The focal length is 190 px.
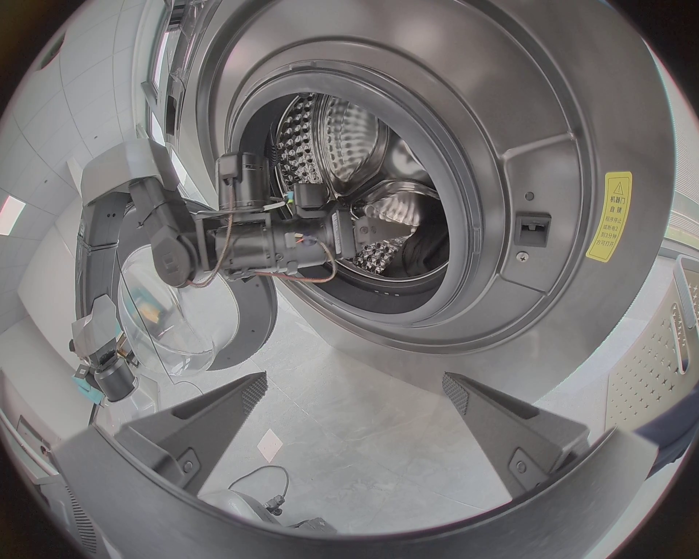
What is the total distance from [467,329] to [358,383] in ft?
1.46

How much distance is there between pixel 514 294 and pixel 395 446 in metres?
0.46

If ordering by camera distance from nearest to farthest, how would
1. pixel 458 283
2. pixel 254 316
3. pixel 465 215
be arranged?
pixel 465 215 → pixel 458 283 → pixel 254 316

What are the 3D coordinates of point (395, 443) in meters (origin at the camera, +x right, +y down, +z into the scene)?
(0.111, 0.399, 0.362)

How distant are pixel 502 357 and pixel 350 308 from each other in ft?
0.76

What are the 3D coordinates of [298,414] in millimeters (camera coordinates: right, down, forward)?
(-163, 433, 511)

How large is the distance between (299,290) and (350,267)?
0.13 meters

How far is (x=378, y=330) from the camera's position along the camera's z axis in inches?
12.09

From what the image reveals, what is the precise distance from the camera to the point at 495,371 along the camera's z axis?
0.19 metres

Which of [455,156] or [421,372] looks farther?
[421,372]

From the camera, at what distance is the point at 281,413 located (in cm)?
53.3

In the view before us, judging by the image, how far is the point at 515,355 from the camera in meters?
0.15

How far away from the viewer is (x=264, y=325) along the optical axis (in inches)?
15.87

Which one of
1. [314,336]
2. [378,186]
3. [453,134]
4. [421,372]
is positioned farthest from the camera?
[314,336]

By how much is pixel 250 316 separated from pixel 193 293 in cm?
14.0

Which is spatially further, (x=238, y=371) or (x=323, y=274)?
(x=238, y=371)

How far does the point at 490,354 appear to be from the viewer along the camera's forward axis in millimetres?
176

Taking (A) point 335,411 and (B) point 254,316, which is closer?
(B) point 254,316

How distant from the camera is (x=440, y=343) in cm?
22.4

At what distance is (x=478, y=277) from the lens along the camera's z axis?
13.0 centimetres

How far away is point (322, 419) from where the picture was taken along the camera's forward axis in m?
0.47

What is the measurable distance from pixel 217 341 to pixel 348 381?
1.302ft

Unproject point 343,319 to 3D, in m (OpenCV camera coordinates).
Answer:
(-0.013, 0.080, 0.367)
